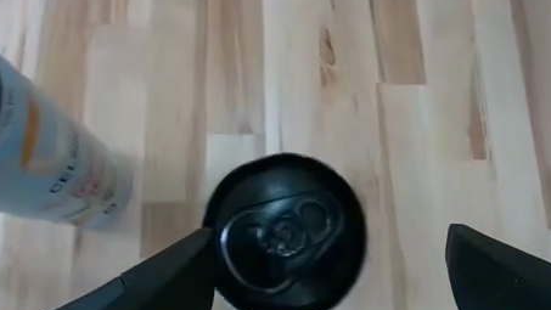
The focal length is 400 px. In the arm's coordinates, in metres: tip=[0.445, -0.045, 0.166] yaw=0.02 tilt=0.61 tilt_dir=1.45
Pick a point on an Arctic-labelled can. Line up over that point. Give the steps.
Arctic-labelled can: pixel (1, 156)
Going straight down, the gripper lands at: (285, 268)
Offset right in the image ≈ -0.107 m
Offset up in the image ≈ 0.031 m
Image right, in the arm's axes = (cos(yaw), sin(yaw)) = (cos(0.02), sin(0.02)) = (1.000, 0.020)
Image up, in the arm's axes = (-sin(yaw), cos(yaw)) = (-0.020, 1.000)
Move = offset right × image right + offset up × image up = -0.107 × (1.000, 0.020) + 0.031 × (-0.020, 1.000) = (-0.108, 0.029) m
Target = tip + move = (0.445, -0.045) + (-0.108, 0.029) = (0.337, -0.016) m
Length of the move = √((-0.108)² + 0.029²) = 0.112 m
Lined up before moving (within 0.02 m)? 0.112 ≥ 0.02, so no
